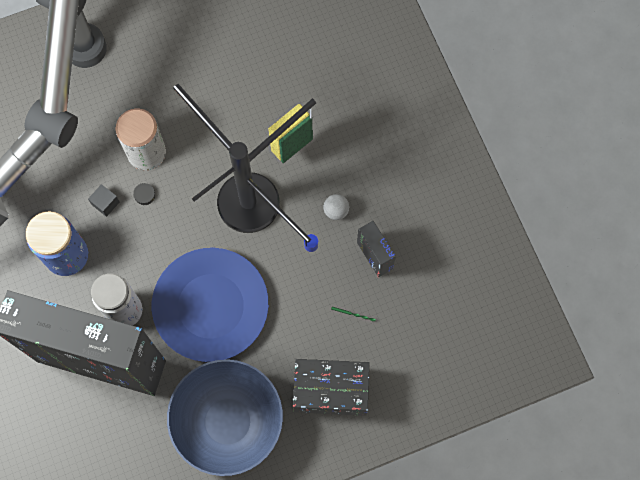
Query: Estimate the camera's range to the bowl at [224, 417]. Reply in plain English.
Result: Somewhere near 1.83 m.
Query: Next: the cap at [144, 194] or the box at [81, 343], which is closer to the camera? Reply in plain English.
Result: The box.
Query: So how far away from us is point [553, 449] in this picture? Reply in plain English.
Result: 2.57 m.
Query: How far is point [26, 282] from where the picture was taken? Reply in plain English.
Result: About 1.89 m from the camera.
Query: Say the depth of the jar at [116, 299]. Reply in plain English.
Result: That's 1.74 m.
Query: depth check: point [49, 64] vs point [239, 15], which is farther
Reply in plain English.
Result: Farther: point [239, 15]
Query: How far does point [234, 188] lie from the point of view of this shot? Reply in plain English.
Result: Its depth is about 1.92 m.
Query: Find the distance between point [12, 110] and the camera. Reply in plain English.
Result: Roughly 1.97 m.
